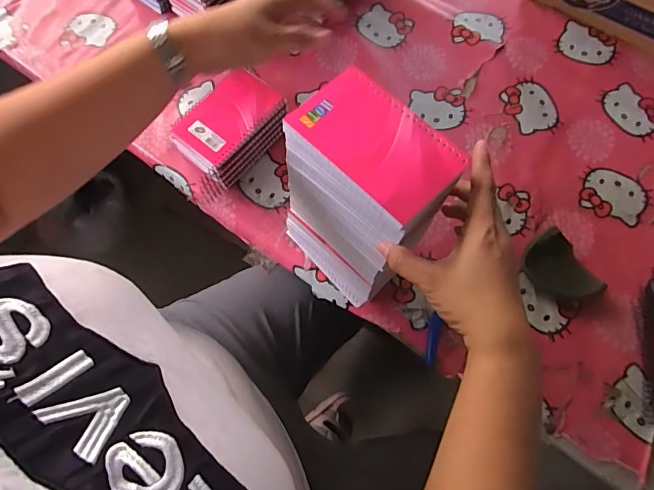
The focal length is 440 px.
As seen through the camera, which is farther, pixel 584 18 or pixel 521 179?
pixel 584 18

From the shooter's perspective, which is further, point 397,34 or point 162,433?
point 397,34

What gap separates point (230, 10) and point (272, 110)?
7.56 inches

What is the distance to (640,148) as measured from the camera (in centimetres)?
61.3

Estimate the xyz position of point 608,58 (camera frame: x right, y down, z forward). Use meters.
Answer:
(0.407, -0.271, 0.665)

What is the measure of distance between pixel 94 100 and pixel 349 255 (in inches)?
10.90

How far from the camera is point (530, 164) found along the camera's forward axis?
0.604m

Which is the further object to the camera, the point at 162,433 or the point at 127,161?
the point at 127,161

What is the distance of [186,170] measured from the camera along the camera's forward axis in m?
0.600

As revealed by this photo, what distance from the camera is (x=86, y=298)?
0.256 metres

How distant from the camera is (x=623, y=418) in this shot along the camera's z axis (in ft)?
1.624

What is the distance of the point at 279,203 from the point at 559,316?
1.203 ft

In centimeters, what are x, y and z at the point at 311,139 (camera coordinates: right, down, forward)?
(-1.3, -8.5, 35.6)

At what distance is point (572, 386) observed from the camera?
50.6 cm

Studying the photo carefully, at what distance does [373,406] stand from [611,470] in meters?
0.558

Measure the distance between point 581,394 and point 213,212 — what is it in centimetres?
48.9

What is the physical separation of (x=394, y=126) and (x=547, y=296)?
12.62 inches

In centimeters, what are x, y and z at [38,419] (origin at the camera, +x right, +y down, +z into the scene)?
(-13.0, 7.9, 19.3)

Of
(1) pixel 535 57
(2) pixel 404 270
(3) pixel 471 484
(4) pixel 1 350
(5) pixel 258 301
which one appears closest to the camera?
(4) pixel 1 350

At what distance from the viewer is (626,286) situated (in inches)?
21.48

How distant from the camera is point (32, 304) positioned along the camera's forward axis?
9.01 inches

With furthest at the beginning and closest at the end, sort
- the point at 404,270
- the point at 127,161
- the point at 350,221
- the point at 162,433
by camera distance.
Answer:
1. the point at 127,161
2. the point at 350,221
3. the point at 404,270
4. the point at 162,433

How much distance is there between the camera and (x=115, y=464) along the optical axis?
0.648ft
